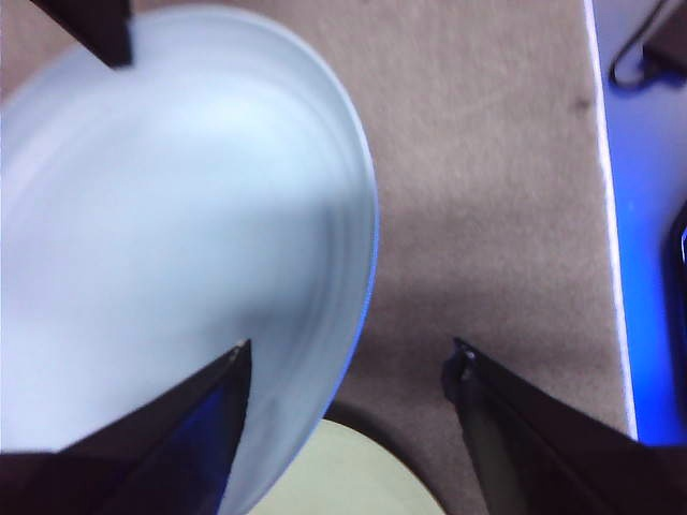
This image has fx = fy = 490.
The in-plane displacement between the gripper axis and the blue plate at (160, 215) amounts to 3.4 in to the left and 0.5 in up.
Distance from the claw tips to the green plate at (354, 476) is estimated at 7.7 in.
Measured along the approach axis, the fingertips are short of the blue plate at (160, 215) by 4.2 in.
